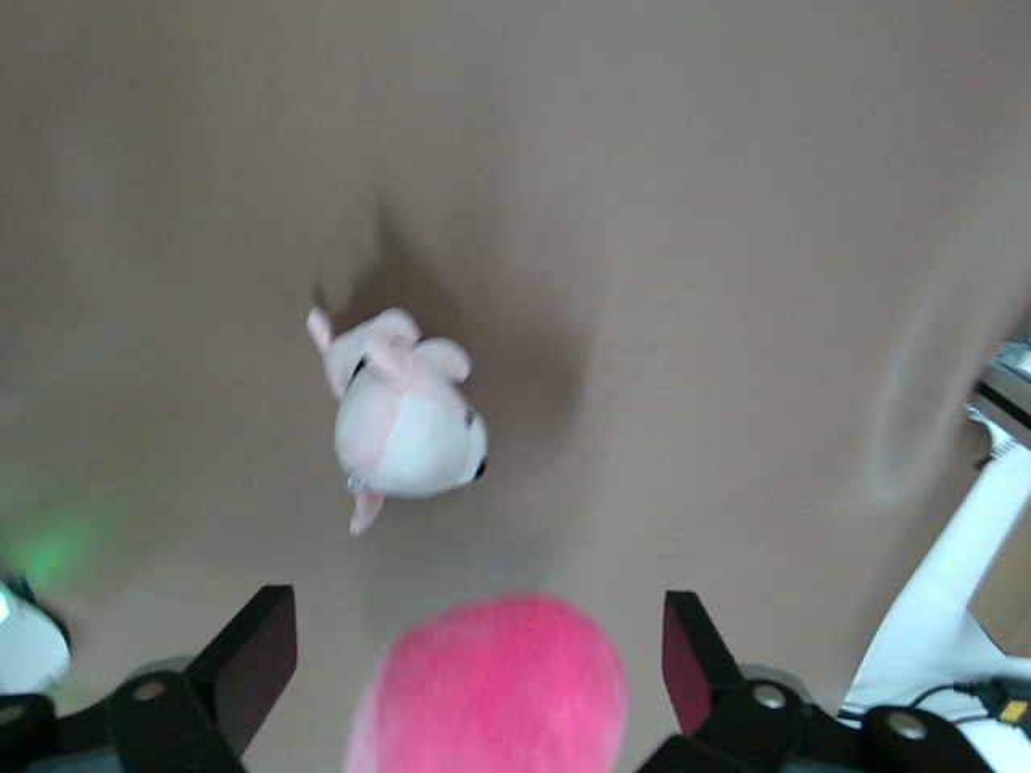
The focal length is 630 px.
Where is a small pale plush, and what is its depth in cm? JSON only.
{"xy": [409, 435], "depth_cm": 44.5}
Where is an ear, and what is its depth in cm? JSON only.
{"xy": [442, 355], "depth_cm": 53.2}
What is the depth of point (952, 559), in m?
0.65
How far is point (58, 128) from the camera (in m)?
0.49
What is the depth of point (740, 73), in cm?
44.5
